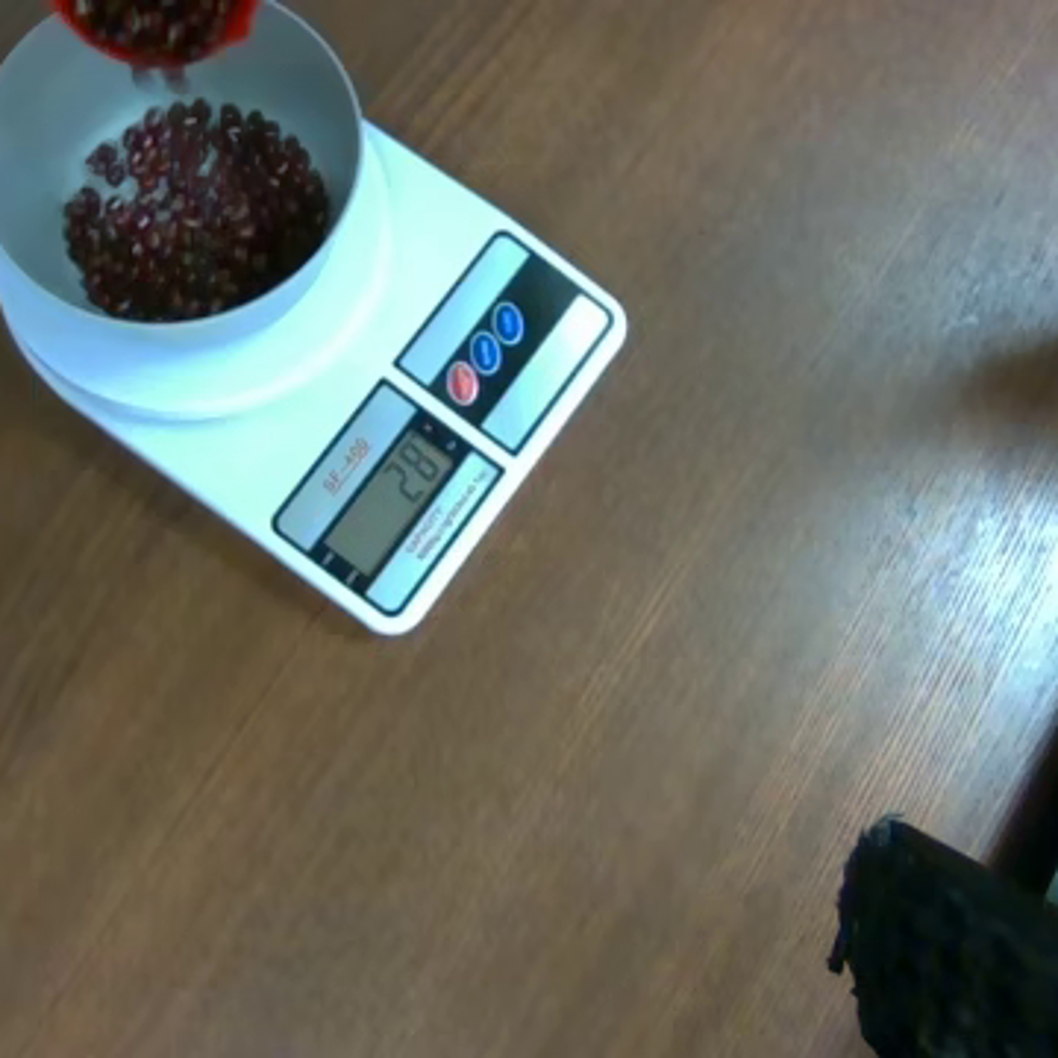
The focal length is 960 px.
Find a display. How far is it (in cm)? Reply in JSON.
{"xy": [392, 501], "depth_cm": 34.0}
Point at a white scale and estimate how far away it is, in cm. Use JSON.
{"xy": [360, 436], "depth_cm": 34.2}
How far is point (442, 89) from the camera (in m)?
0.395
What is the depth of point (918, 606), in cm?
35.5
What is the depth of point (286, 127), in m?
0.339
